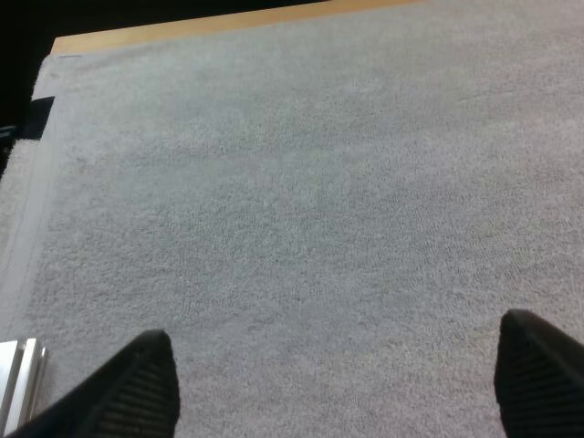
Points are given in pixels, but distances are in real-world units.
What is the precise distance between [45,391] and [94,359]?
3.3cm

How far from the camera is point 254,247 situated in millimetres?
401

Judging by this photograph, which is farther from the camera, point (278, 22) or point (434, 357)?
point (278, 22)

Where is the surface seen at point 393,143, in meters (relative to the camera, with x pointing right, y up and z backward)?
(0.074, 0.070, -0.459)

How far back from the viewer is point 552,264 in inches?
14.58

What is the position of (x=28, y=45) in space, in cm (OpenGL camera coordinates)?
(-32.7, 21.9, -66.6)

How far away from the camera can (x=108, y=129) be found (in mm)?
505

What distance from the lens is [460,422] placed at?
1.005ft

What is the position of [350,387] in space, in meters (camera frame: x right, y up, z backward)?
(0.027, -0.092, -0.324)

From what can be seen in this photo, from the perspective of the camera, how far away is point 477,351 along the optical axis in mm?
334

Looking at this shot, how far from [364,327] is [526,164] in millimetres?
192

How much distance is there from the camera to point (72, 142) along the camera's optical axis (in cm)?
49.8

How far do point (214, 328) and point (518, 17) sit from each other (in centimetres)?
43.5

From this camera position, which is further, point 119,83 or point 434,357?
point 119,83

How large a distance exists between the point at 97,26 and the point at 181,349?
0.47m

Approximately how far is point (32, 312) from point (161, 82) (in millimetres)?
262

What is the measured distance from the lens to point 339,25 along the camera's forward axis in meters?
0.58

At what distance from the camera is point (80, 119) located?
20.40 inches

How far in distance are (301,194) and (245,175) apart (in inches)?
2.07

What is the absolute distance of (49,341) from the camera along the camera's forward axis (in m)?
0.36

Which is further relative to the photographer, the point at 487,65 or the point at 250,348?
the point at 487,65
